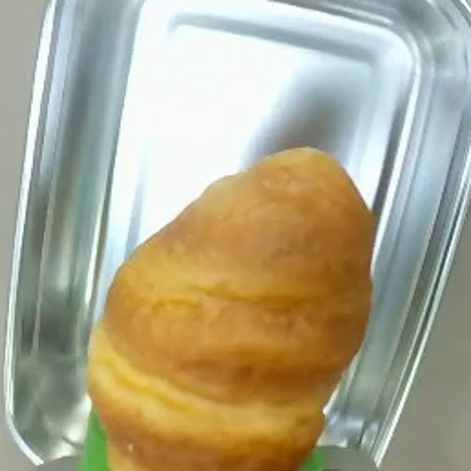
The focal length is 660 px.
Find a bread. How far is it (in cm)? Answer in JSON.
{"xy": [227, 334], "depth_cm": 9.8}
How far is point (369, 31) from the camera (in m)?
0.21
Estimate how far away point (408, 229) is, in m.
0.21
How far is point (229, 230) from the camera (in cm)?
10.0
